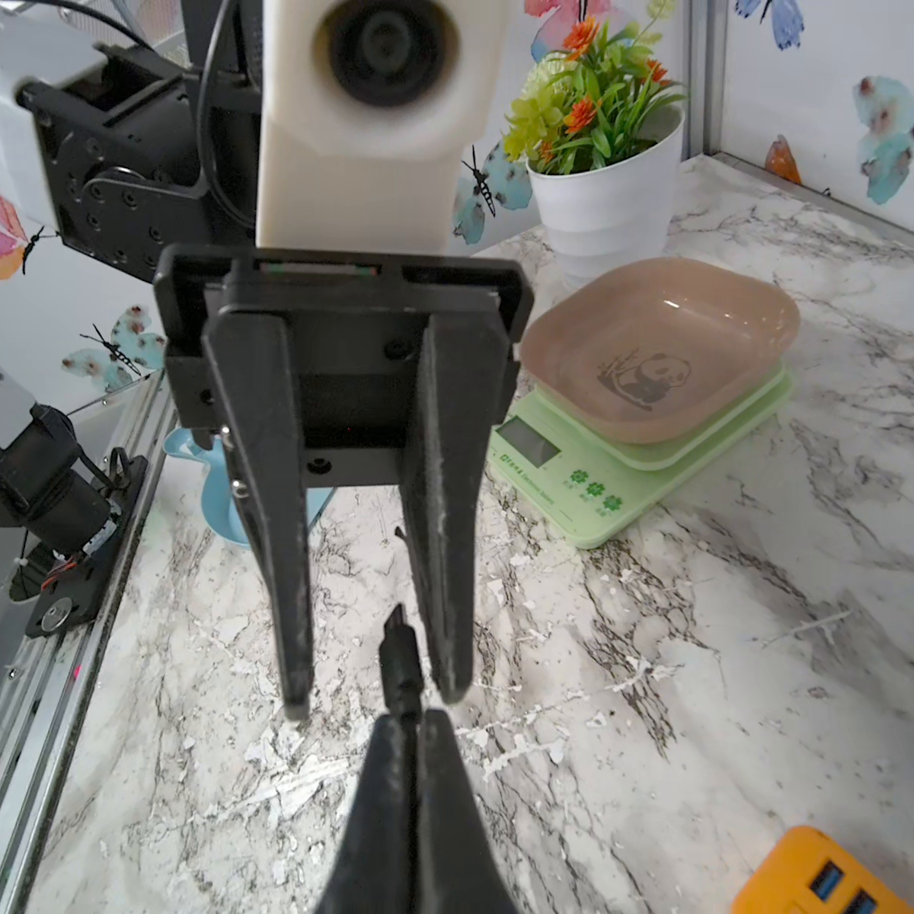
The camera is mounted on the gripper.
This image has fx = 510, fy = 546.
end effector lateral offset to the electronic scale seen at (574, 481)	Right: 114 millimetres
the electronic scale seen at (574, 481) forward separation from the jaw tips along the gripper's pointing direction	232 millimetres
the bowl seen at (658, 348) along-axis offset from the gripper tips	294 millimetres
